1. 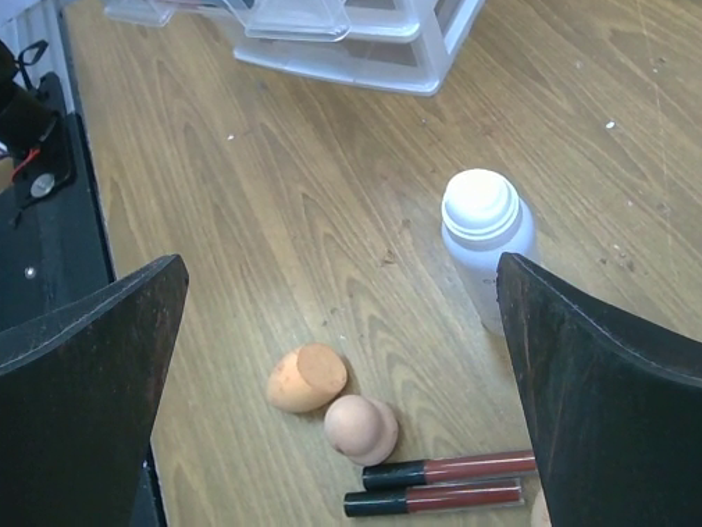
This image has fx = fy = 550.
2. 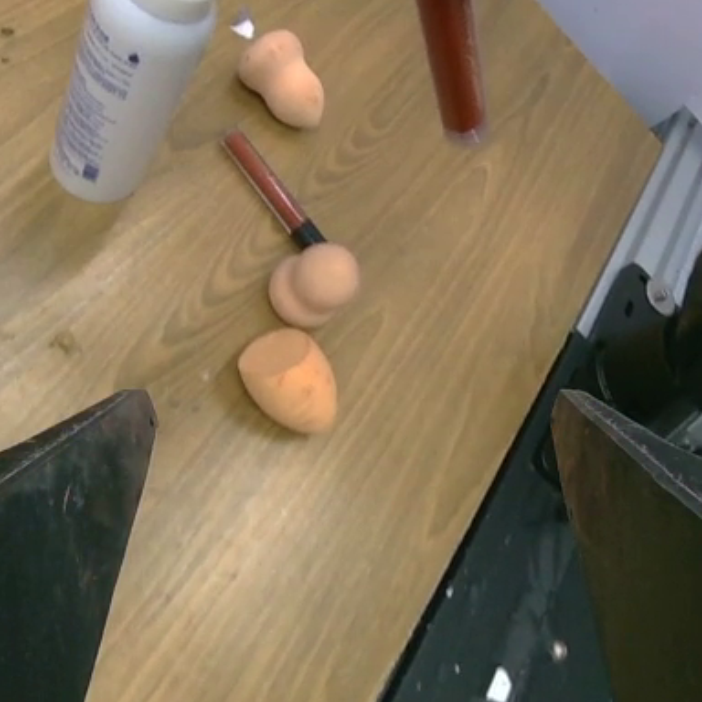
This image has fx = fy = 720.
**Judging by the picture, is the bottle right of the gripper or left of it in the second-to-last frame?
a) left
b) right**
b)

